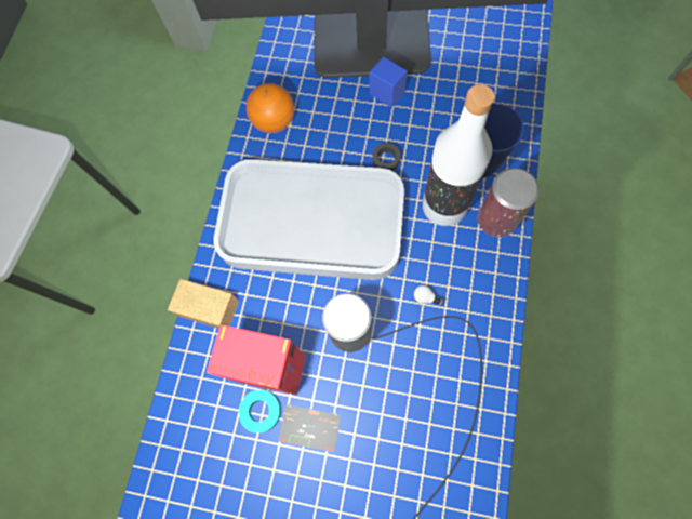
Seen from the camera, which is farther off, the bulb at column 426, row 295 or the surface at column 410, row 29? surface at column 410, row 29
Give me the depth of the surface at column 16, row 106. Use mm. Leave out the unit. 2002
What distance separates the can at column 507, row 201 from the camera? Use mm. Leave out the unit. 725
